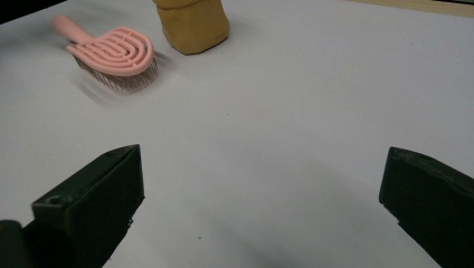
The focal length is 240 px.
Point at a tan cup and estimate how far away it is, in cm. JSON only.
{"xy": [195, 22], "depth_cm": 27.5}
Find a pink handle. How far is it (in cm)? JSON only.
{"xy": [66, 27], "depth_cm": 33.8}
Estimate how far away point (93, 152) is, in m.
0.216
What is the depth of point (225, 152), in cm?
19.6
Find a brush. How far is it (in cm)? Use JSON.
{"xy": [114, 56], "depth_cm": 26.2}
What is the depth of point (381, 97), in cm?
21.3
